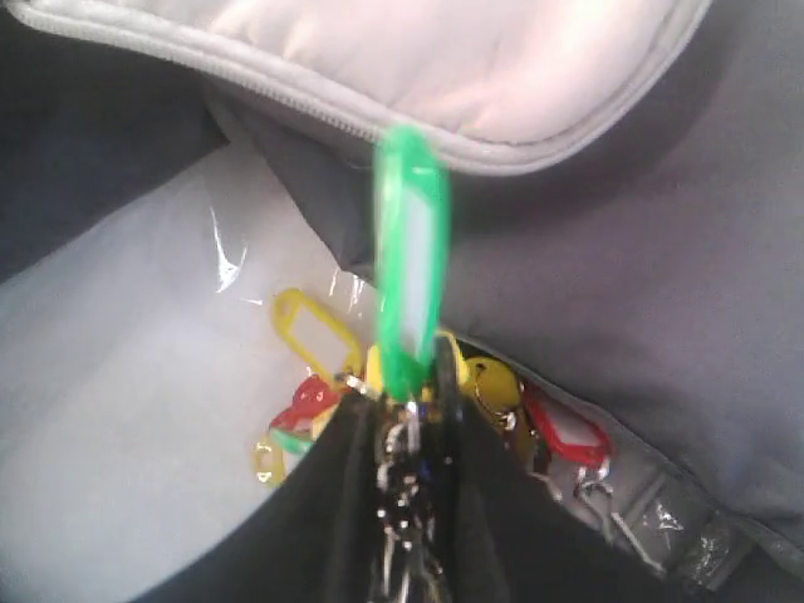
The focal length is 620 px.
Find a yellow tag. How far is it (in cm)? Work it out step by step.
Position in the image: (314, 333)
Opposite edges: (299, 354), (334, 318)
Size in pixels = √((334 - 299)² + (354 - 318)²) = 50 px
Physical size ≈ 1.9 cm
Distance from the camera = focal length · physical size / size in pixels = 620 · 1.9 / 50 = 23.6 cm
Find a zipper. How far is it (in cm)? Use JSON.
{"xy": [63, 25], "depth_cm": 12.1}
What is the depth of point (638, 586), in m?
0.061
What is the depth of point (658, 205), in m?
0.192
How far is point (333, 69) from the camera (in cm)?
14.2
